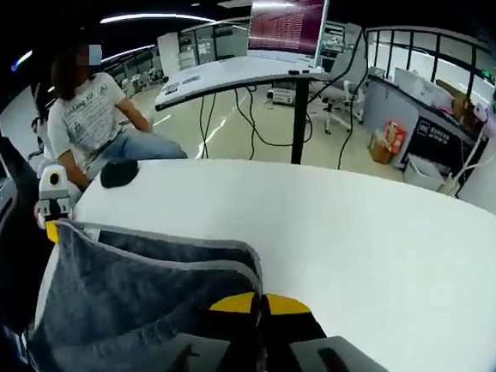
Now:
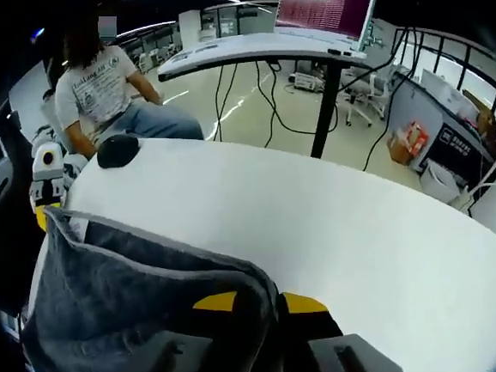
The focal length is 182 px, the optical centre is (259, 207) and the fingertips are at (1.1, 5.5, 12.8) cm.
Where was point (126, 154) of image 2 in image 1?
[127, 174]
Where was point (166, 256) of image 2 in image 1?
[172, 250]
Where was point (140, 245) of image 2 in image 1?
[148, 244]
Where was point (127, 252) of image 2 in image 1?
[138, 251]
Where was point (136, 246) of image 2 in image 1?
[144, 246]
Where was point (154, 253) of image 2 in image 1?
[161, 249]
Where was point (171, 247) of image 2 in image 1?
[174, 242]
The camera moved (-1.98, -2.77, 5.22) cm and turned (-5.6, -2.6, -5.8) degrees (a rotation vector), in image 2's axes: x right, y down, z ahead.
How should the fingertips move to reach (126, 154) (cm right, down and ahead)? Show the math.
In image 1: (127, 174)
Lens distortion: too large to triangulate
Depth ≈ 21.1 cm
Right of the camera ≈ -20.2 cm
Down from the camera ≈ -8.1 cm
Offset = (right, down, depth) - fingertips = (-20.2, -8.1, 21.1) - (1.1, 5.5, 12.8) = (-21.3, -13.6, 8.3) cm
Would the fingertips close on that exact spot? no
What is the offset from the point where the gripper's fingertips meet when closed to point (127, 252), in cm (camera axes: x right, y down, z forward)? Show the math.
In image 1: (138, 251)
Lens distortion: too large to triangulate
Depth ≈ 13.7 cm
Right of the camera ≈ -12.8 cm
Down from the camera ≈ 4.3 cm
Offset = (right, down, depth) - fingertips = (-12.8, 4.3, 13.7) - (1.1, 5.5, 12.8) = (-13.9, -1.2, 0.9) cm
Would the fingertips close on that exact spot? no
